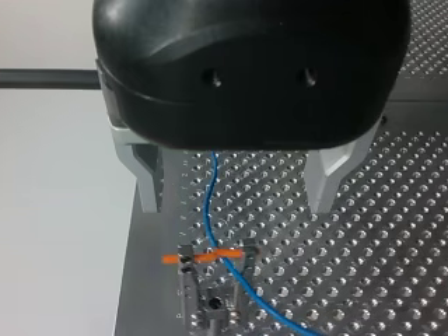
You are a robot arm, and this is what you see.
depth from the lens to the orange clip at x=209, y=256 6.9 in
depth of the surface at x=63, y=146 19.6 in
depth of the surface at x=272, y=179 17.5 in
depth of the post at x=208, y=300 8.0 in
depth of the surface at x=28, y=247 15.0 in
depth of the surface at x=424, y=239 15.5 in
